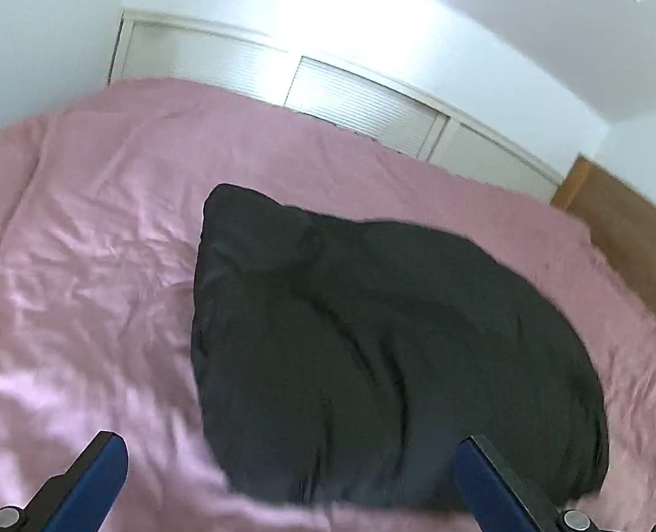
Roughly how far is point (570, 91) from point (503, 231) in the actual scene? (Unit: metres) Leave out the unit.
1.02
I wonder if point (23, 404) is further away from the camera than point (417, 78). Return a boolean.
false
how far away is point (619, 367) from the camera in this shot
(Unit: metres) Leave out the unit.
0.73
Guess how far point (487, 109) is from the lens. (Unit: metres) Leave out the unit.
1.56
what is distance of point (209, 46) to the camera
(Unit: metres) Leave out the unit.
1.37
